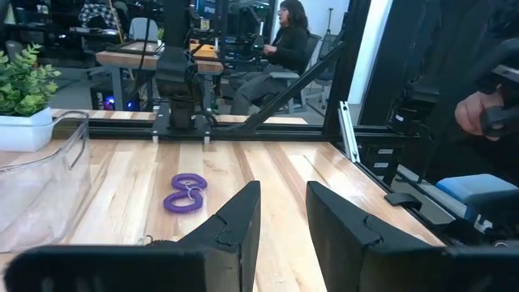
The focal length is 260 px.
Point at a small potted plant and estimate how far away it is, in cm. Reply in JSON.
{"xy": [27, 85], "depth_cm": 42.3}
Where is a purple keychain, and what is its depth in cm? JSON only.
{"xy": [190, 189], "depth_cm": 41.3}
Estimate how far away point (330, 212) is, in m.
0.079
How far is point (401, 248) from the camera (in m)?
0.057
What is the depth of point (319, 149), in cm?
62.3
